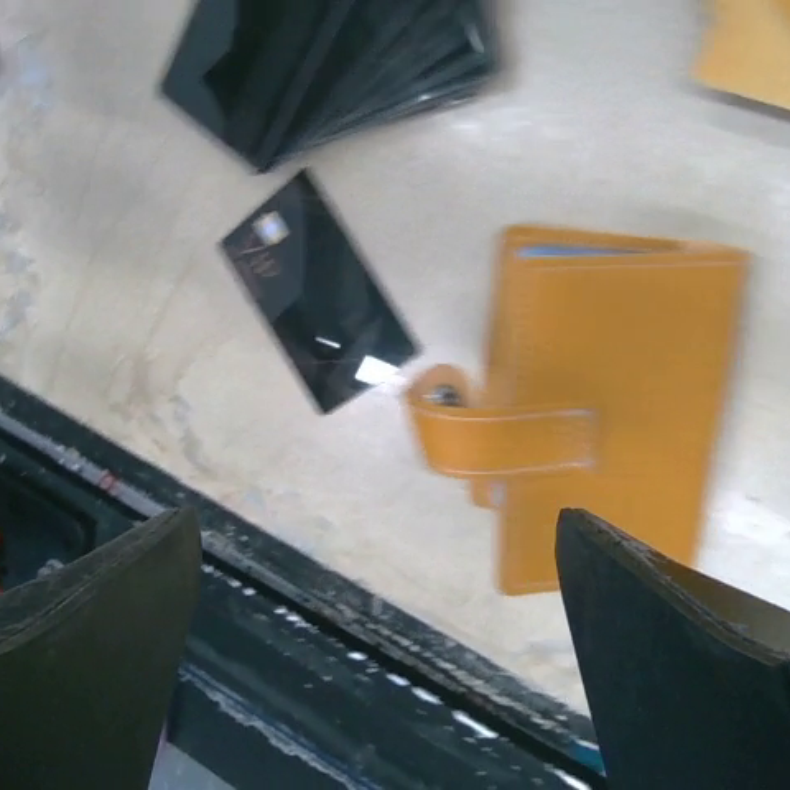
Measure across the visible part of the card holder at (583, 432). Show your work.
Physical span ~ 10.8 cm
Edges: (412, 384), (714, 436)
Span in pixels = sqrt((714 - 412)**2 + (436 - 384)**2) = 306 px
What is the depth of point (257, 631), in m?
0.34
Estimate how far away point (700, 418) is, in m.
0.22
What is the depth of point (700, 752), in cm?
8.0
